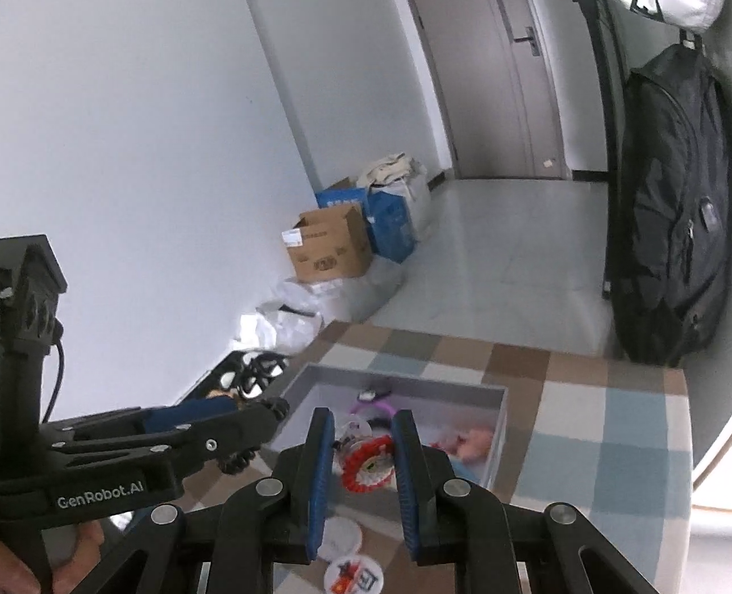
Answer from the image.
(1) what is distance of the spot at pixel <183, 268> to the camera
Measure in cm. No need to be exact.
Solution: 99 cm from the camera.
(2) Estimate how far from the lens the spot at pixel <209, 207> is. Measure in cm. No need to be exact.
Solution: Around 104 cm.
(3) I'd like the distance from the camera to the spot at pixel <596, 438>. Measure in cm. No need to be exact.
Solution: 22 cm from the camera.
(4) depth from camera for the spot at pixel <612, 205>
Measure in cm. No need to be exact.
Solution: The camera is 79 cm from the spot at pixel <612, 205>.
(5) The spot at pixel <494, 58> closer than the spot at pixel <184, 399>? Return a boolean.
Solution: False
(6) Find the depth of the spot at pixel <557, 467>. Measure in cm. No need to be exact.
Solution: Approximately 22 cm.
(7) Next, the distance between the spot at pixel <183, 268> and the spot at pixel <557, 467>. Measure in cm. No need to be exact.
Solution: My estimate is 108 cm.
